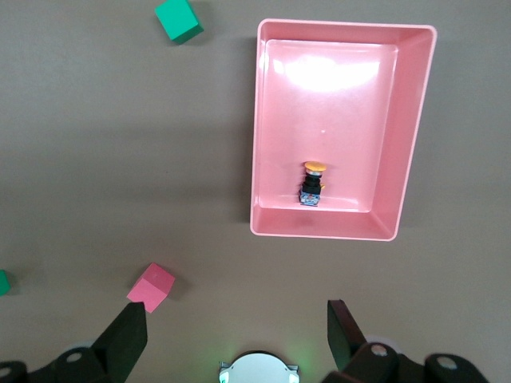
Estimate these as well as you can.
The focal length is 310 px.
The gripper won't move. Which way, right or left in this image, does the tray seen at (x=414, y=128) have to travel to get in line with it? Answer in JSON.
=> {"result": "left"}
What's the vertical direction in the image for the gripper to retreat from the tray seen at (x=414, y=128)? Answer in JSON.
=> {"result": "down"}
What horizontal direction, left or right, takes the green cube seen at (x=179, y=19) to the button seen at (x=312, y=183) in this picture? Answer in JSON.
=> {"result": "right"}
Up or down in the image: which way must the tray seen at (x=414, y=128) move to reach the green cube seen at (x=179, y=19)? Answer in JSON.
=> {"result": "up"}
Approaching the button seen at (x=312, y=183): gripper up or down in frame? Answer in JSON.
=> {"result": "up"}
